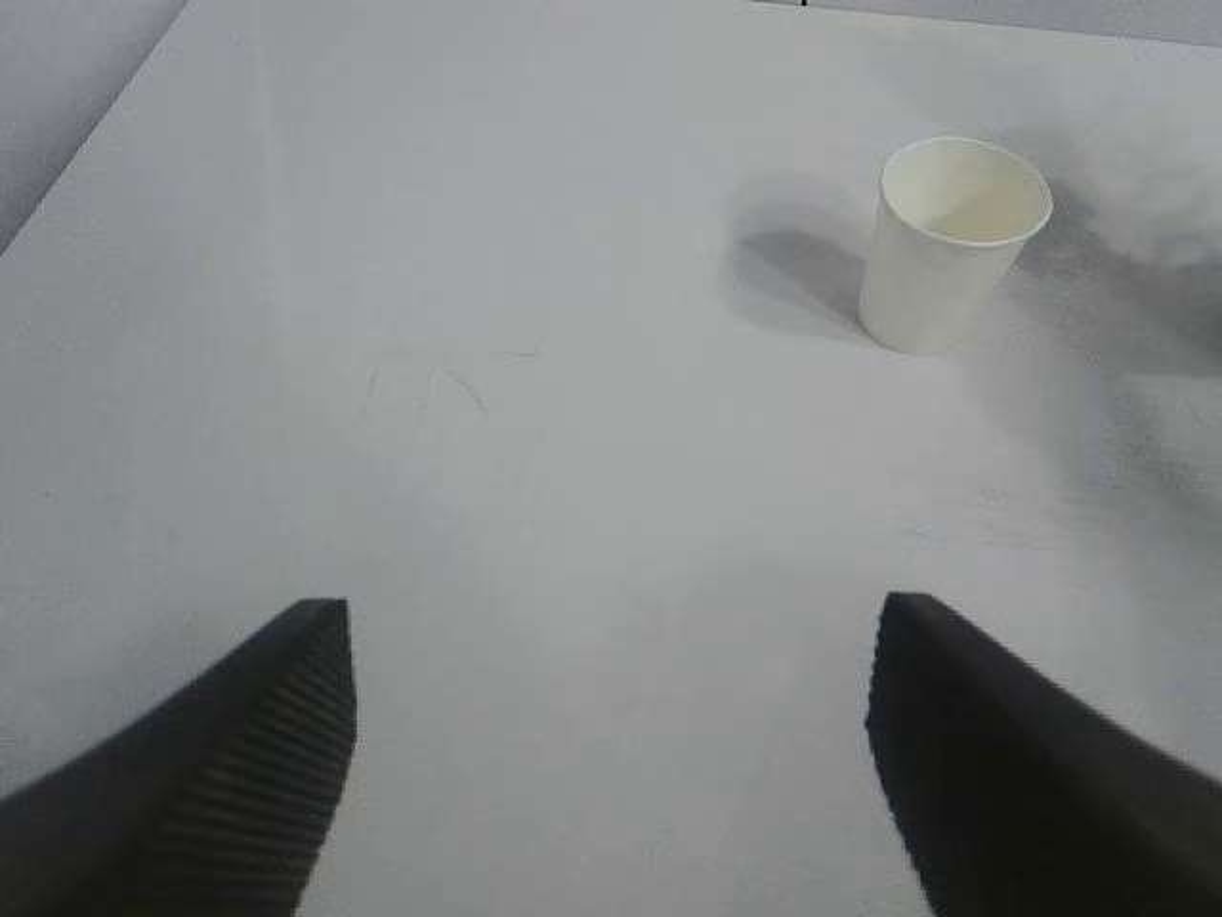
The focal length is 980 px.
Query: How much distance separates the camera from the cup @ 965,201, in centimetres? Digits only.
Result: 46.5
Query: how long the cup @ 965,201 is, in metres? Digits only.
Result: 0.099
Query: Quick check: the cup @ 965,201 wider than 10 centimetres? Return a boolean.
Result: false
